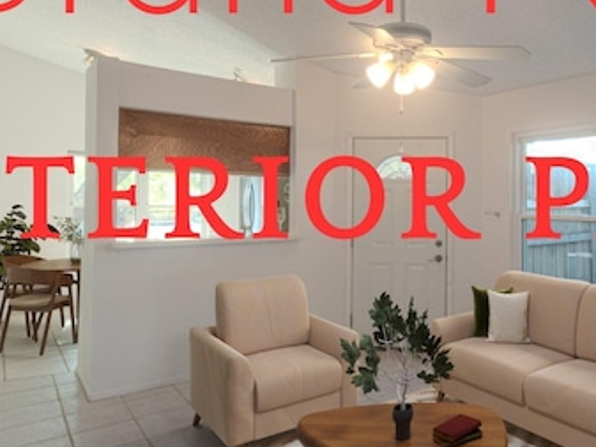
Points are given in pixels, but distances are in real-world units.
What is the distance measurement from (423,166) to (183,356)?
2.64 m

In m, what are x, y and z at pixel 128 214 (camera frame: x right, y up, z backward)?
(-1.38, 0.09, -4.70)

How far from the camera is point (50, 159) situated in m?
6.75

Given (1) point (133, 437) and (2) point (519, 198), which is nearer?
(1) point (133, 437)

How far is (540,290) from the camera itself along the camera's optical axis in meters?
3.35

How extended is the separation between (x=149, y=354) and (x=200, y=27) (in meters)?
2.68

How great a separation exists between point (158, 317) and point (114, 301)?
1.13ft

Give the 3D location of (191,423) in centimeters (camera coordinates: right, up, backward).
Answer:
(-64, -127, -354)

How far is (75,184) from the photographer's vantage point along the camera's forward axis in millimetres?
7446

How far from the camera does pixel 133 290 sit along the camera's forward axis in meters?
4.15

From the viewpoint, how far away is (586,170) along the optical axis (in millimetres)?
3832

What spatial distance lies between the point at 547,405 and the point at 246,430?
1644 mm

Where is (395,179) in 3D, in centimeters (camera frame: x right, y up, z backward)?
(96, 43, -484)

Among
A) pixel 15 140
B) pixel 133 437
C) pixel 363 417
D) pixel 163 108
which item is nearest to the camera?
pixel 363 417

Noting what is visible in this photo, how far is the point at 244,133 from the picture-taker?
15.0ft

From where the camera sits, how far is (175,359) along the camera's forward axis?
14.2 feet

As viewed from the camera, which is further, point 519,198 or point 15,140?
point 15,140

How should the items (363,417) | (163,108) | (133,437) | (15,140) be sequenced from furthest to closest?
1. (15,140)
2. (163,108)
3. (133,437)
4. (363,417)

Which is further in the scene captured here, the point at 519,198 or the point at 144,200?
the point at 144,200

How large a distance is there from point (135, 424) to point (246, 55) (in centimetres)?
319

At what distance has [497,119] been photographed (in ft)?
14.7

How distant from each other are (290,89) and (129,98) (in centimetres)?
136

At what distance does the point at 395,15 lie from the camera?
3.30m
